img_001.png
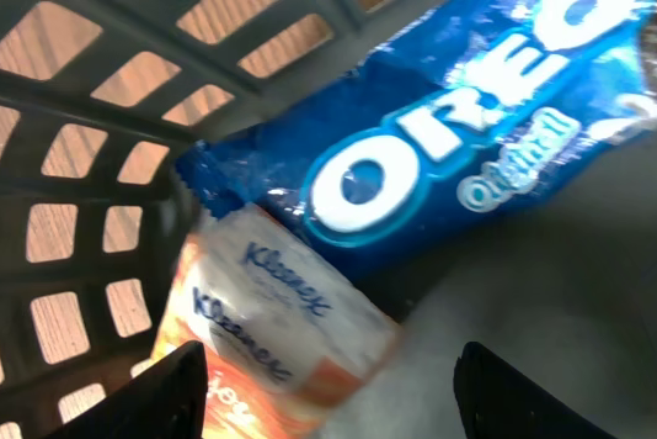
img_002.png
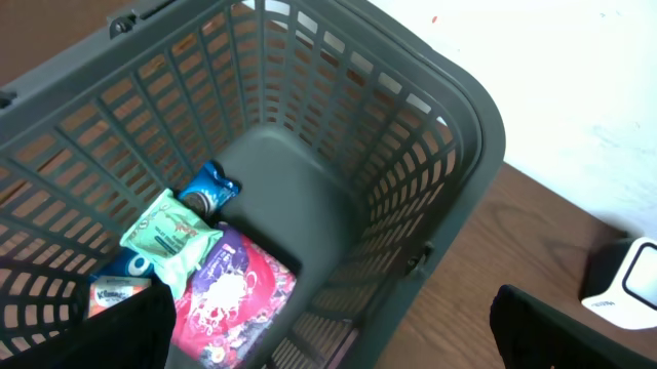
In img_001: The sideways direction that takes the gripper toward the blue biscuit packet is right.
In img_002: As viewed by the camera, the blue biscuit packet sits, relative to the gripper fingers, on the left.
